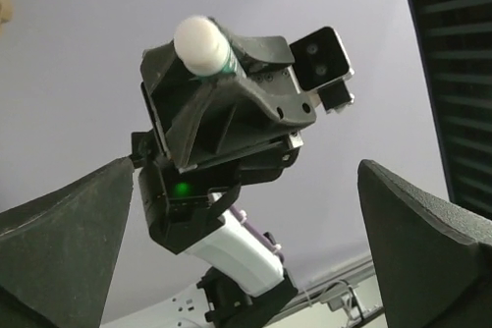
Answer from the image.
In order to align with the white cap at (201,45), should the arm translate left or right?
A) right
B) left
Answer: B) left
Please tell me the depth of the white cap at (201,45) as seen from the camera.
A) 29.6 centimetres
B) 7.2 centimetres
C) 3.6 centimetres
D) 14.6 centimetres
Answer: D) 14.6 centimetres
